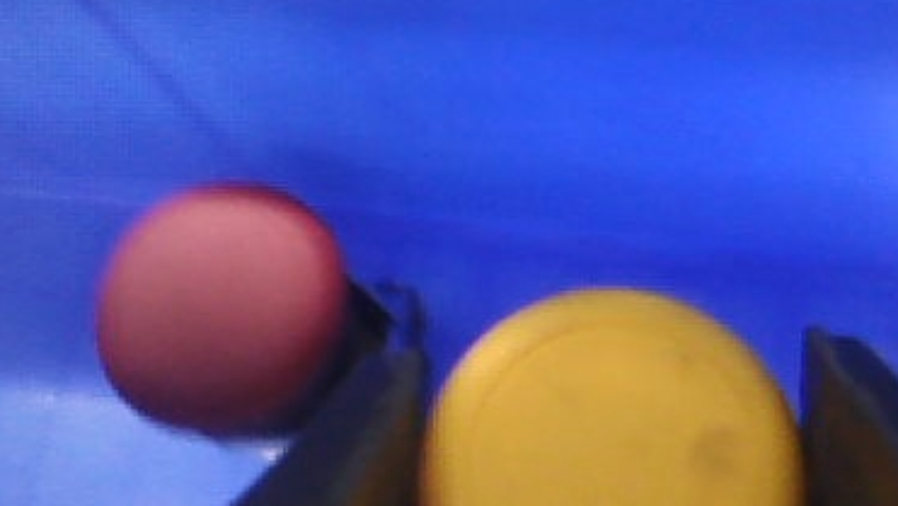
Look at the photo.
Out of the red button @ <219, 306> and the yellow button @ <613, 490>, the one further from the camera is the red button.
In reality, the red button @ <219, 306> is 3.8 cm wide.
